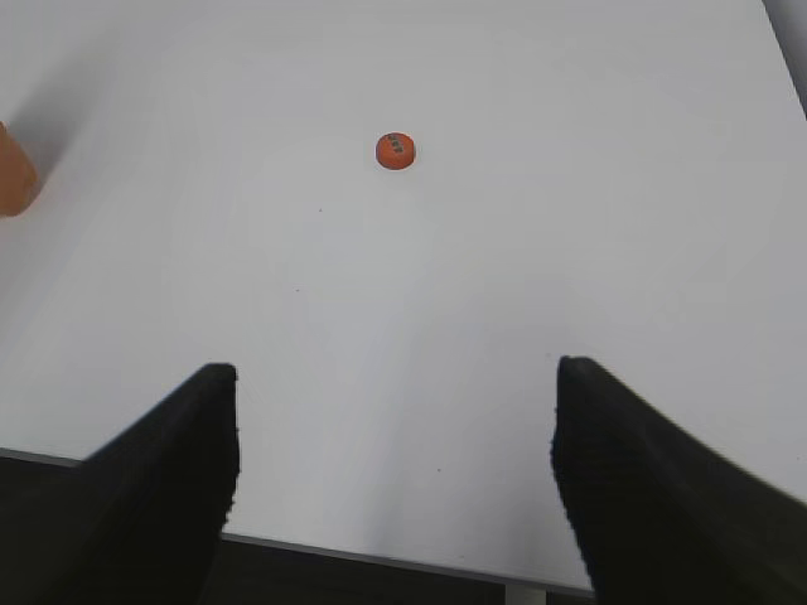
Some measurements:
- fingertips to the bottle seen at (14, 169) along approach axis: 32.8 centimetres.
- sideways alignment to the bottle seen at (14, 169): 25.8 centimetres left.
